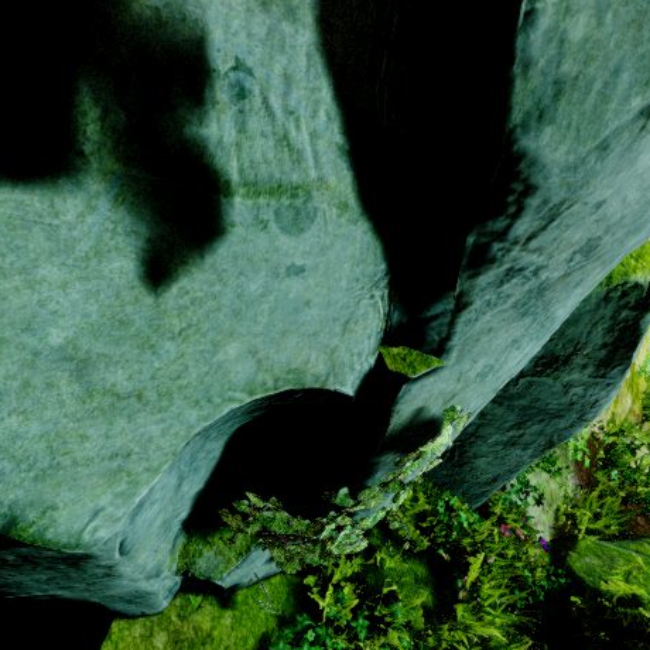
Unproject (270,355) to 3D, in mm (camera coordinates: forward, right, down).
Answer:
(1780, -205, 126)

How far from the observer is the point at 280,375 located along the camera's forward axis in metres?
1.86

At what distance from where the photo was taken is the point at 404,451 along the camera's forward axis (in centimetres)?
257

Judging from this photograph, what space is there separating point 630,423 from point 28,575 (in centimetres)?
661

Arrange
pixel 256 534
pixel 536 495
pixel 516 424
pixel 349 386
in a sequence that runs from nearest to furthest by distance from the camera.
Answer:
pixel 349 386
pixel 256 534
pixel 516 424
pixel 536 495

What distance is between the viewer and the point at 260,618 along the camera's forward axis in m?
3.25

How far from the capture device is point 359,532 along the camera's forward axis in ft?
12.1

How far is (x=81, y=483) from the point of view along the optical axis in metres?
1.55

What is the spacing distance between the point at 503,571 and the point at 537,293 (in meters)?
3.01

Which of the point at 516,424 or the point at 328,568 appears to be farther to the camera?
the point at 516,424

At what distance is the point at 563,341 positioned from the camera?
3.30 meters

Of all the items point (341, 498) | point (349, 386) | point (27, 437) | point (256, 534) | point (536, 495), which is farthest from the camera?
point (536, 495)

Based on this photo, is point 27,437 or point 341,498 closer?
point 27,437

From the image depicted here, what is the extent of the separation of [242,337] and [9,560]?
1568 millimetres

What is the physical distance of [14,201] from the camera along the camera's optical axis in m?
1.19

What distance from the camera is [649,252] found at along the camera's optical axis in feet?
10.6

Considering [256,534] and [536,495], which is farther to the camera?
[536,495]

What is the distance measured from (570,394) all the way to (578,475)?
252 centimetres

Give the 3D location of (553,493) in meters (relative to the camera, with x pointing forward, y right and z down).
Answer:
(5.18, 2.79, 2.07)

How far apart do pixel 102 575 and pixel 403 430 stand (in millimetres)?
1873

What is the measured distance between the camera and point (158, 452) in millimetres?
1681

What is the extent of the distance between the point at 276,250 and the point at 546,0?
1065 millimetres

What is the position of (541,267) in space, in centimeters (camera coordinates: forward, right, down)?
(196, 97, -25)
